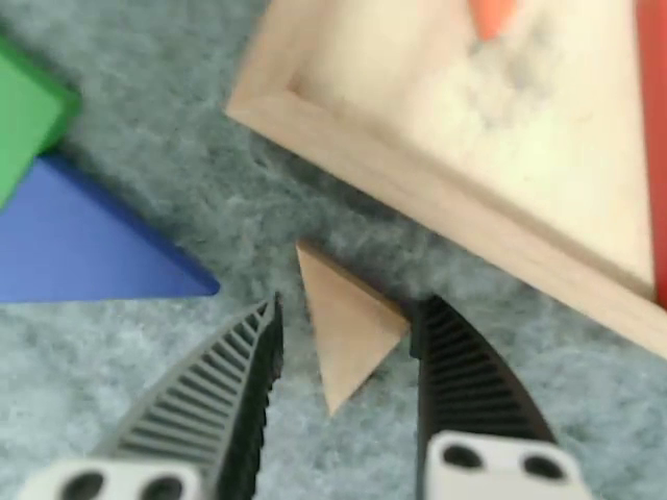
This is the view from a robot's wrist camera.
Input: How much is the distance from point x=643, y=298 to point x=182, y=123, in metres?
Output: I get 0.117 m.
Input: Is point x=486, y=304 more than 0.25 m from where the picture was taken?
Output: Nope.
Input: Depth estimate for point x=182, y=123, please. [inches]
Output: Looks like 4.3 in.
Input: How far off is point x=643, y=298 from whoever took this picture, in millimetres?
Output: About 114 mm.
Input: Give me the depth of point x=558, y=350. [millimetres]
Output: It's about 127 mm away.
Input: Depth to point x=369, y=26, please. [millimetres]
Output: 96 mm, roughly.
